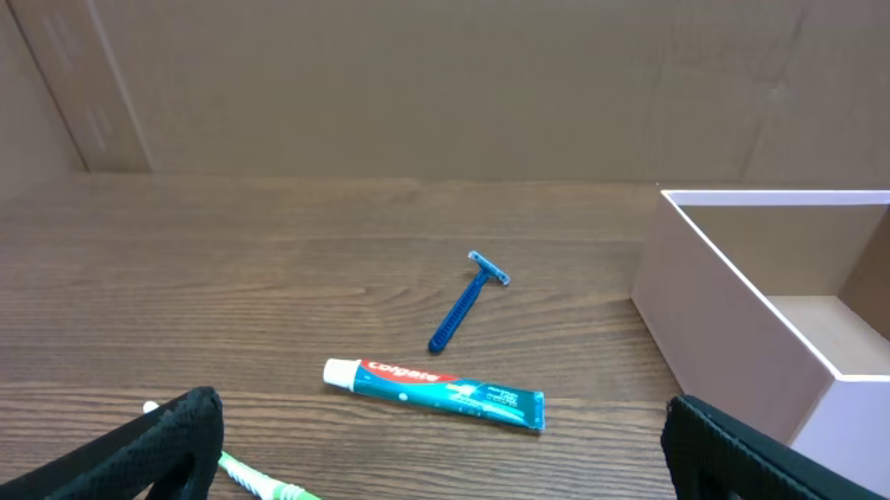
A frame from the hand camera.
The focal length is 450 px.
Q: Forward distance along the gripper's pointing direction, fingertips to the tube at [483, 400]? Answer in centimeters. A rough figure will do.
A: 14
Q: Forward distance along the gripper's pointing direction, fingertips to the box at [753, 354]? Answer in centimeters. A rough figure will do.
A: 12
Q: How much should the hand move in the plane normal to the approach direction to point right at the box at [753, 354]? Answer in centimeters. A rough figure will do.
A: right 16, then down 8
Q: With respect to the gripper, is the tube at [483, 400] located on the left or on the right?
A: right
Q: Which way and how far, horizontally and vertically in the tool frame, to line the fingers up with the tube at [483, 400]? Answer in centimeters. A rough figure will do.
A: right 2, then down 14
